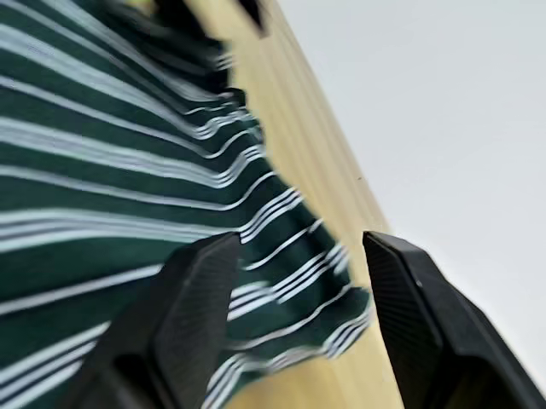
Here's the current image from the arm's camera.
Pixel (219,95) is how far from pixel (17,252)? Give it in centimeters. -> A straight line from pixel (17,252) to pixel (219,95) would be 23.5 cm long.
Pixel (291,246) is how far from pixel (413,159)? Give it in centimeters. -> A straight line from pixel (413,159) to pixel (291,246) would be 45.2 cm long.
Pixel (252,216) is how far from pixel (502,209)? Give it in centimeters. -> A straight line from pixel (502,209) to pixel (252,216) would be 49.8 cm long.
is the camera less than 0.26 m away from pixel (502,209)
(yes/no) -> no
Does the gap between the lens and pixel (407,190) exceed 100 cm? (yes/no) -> no
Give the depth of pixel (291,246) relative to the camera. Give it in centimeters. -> Pixel (291,246) has a depth from the camera of 21.0 cm.
